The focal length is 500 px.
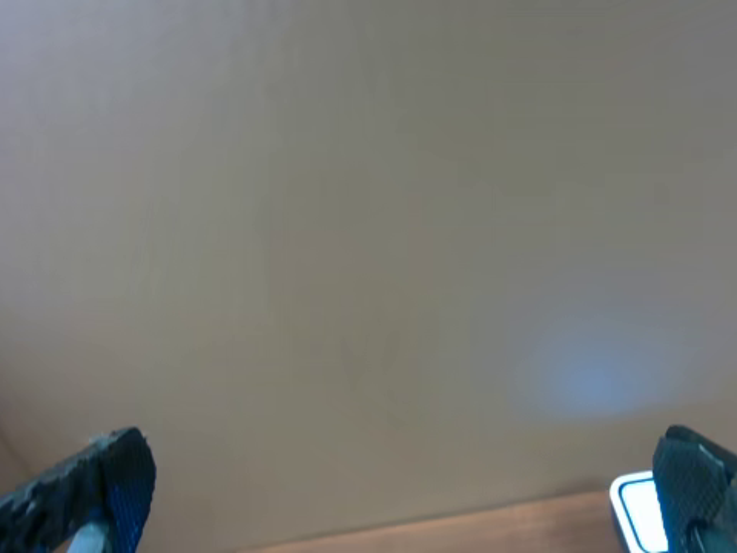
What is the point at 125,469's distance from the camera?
0.09 metres

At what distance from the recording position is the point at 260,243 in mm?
556

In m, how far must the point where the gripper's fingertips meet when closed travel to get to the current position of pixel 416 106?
0.44

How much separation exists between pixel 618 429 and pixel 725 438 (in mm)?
152

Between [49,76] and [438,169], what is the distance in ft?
1.26

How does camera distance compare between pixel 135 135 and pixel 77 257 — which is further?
pixel 77 257

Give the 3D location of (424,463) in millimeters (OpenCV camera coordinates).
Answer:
(78, 256, 679)

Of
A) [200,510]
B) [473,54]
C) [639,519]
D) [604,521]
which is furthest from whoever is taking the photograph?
[200,510]

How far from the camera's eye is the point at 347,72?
0.47 metres

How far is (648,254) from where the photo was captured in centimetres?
52.6

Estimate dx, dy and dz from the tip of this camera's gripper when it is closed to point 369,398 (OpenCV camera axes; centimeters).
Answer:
(-0.5, 12.1, 54.1)

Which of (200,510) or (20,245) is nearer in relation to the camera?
(20,245)

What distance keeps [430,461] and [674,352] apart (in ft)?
1.13

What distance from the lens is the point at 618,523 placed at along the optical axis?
560 millimetres

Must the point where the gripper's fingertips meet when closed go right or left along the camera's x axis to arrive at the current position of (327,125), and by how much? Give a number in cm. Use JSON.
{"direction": "left", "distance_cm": 4.6}

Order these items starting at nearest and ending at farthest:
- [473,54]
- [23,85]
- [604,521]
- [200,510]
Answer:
[473,54], [23,85], [604,521], [200,510]

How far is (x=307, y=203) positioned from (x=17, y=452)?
1.809ft

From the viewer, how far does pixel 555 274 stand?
1.791 feet

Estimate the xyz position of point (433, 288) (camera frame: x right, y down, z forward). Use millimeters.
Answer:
(75, 13, 563)

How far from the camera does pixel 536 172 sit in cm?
49.9

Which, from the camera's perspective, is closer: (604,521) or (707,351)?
(707,351)

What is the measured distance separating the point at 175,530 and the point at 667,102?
85.5 cm

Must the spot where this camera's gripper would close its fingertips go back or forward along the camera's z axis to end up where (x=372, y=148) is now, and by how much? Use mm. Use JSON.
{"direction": "forward", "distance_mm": 408}

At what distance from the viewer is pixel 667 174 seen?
1.601ft

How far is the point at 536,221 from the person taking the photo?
20.51 inches

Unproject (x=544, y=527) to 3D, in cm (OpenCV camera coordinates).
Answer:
(23.9, 34.1, 65.4)

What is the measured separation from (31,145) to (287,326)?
12.51 inches
